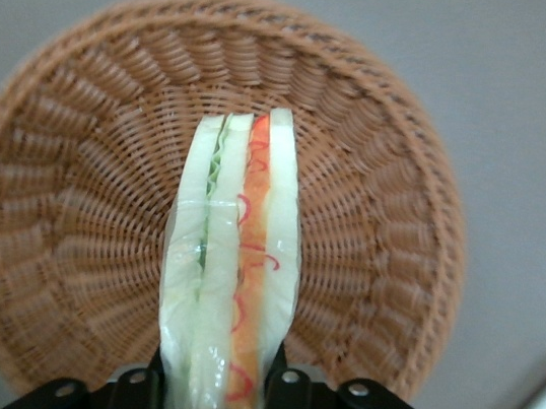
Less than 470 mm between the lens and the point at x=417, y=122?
yep
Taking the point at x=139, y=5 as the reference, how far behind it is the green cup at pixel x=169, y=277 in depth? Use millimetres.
can't see any green cup
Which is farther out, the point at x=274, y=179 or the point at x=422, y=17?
point at x=422, y=17
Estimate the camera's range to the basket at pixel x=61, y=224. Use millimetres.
257
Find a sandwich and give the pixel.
x=231, y=265
